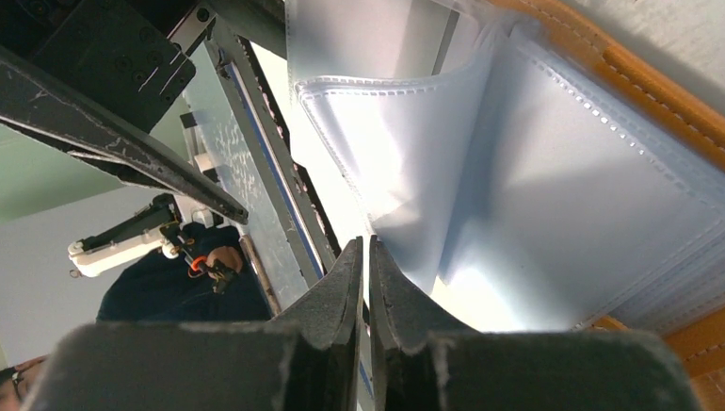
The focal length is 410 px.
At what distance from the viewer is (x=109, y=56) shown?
0.155m

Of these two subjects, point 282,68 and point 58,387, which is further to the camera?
point 282,68

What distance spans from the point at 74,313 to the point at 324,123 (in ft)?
6.776

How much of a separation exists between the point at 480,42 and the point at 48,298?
216.5 cm

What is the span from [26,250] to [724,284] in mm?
2290

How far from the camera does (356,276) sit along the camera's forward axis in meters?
0.105

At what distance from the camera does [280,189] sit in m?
0.371

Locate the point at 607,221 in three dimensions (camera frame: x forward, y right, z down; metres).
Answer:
(0.090, 0.055, 0.004)

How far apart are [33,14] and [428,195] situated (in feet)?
0.495

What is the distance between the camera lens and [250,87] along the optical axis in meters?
0.342

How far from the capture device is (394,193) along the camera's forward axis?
4.59 inches

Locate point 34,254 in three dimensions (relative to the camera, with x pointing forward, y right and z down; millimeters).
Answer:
(1772, -1425, 210)

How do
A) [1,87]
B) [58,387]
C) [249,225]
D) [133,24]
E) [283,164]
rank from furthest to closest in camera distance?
[249,225] → [283,164] → [133,24] → [1,87] → [58,387]

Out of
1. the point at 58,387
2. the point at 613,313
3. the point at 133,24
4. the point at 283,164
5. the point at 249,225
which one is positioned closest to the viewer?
the point at 58,387

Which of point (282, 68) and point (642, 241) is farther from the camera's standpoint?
point (282, 68)

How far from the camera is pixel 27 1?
0.461ft

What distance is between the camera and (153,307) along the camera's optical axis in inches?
41.80

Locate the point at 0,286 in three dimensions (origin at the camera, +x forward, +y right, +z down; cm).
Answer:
(173.0, -153.0, 34.0)

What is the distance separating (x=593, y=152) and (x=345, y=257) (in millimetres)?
71

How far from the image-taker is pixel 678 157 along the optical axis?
72 millimetres

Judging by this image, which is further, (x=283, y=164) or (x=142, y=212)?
(x=142, y=212)

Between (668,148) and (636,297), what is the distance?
0.117 feet

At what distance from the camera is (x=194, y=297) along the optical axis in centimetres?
108.3
